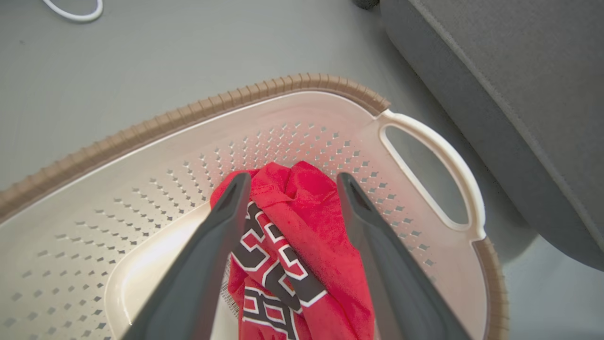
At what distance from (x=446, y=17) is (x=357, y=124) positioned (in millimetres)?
225

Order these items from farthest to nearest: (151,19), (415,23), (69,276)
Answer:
1. (151,19)
2. (415,23)
3. (69,276)

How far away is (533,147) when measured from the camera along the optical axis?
256 mm

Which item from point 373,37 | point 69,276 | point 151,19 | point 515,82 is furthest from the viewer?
point 373,37

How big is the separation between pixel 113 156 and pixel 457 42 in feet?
1.213

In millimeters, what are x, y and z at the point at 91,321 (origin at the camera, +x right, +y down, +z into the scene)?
(-179, 137, 186)

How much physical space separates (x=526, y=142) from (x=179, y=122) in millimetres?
361

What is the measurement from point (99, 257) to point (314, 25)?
0.469 meters

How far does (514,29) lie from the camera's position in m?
0.230

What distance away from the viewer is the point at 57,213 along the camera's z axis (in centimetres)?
12.5

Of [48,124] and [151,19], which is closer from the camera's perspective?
[48,124]

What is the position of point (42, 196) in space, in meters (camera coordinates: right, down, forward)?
(-0.132, 0.017, 0.112)

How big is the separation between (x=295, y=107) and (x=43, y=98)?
32.3cm

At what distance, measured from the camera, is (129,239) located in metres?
0.196

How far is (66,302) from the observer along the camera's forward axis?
0.165 m

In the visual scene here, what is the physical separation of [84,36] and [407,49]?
47.2cm

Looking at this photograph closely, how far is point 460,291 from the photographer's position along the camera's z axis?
15.9 centimetres

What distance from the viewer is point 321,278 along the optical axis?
0.154 meters

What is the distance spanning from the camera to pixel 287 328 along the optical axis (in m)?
0.161

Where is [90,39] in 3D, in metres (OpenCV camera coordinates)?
(-0.296, -0.174, 0.310)

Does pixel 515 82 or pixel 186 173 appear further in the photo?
pixel 515 82

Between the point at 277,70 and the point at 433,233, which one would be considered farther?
the point at 277,70

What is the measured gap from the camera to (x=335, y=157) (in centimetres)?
21.8
